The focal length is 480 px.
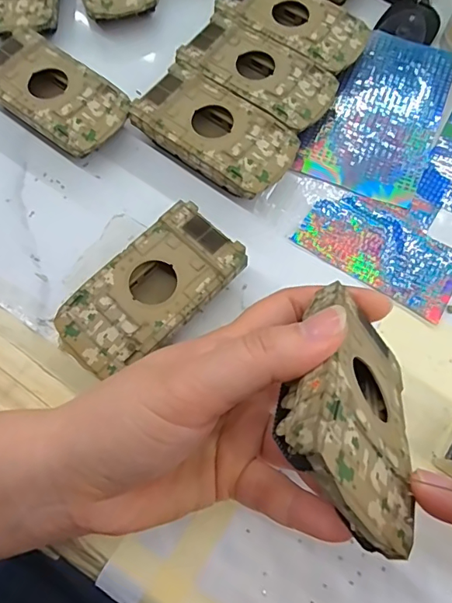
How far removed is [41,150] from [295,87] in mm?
164

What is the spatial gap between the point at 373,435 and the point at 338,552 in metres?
0.11

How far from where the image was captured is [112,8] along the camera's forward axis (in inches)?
12.57

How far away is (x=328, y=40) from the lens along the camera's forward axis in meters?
0.31

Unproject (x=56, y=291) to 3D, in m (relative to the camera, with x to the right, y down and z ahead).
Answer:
(-0.095, -0.005, 0.267)

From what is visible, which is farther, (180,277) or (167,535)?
(180,277)

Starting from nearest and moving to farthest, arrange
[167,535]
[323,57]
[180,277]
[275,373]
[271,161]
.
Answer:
1. [275,373]
2. [167,535]
3. [180,277]
4. [271,161]
5. [323,57]

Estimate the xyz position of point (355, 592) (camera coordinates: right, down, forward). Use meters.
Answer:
(0.058, 0.131, 0.214)

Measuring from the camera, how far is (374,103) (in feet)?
1.01

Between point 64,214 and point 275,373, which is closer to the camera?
point 275,373

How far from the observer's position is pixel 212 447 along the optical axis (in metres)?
0.20

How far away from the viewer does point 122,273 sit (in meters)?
0.24

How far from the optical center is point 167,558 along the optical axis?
0.21 metres

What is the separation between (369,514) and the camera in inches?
5.02

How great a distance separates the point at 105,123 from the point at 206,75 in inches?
2.73

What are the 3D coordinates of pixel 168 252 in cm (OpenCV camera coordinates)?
(-3.0, -2.6, 25.0)

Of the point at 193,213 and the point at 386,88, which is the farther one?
the point at 386,88

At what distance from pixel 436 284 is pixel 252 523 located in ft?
0.53

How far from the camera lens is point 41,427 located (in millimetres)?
175

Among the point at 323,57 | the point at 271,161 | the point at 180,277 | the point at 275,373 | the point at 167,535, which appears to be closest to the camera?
the point at 275,373

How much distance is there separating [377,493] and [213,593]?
117mm

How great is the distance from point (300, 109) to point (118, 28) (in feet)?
0.51

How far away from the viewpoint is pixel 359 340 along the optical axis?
184mm
